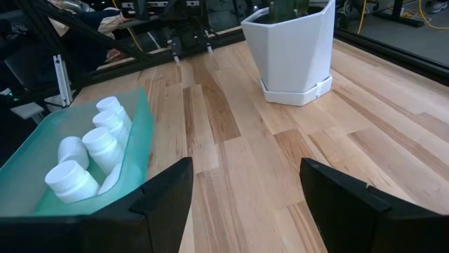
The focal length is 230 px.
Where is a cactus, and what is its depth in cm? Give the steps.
Location: (289, 13)
Opposite edges: (269, 11), (306, 11)
Apparent size = 306 - 269 = 37 px
Real size ≈ 5.9 cm
Distance from the camera = focal length · real size / apparent size = 230 · 5.9 / 37 = 36.7 cm
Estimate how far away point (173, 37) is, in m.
0.72
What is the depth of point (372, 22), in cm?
289.9
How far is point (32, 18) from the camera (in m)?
0.58
